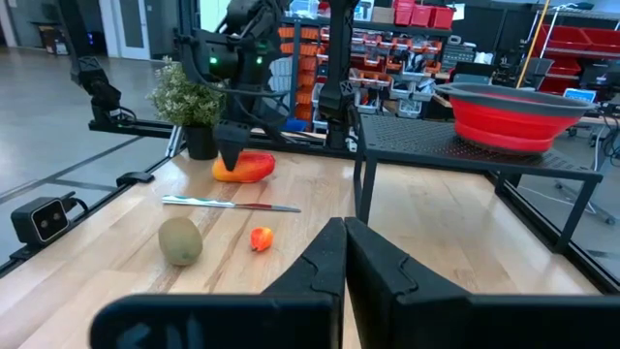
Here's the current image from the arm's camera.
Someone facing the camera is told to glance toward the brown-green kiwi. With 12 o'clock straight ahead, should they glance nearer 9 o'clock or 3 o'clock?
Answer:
3 o'clock
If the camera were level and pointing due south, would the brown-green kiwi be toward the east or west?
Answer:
east
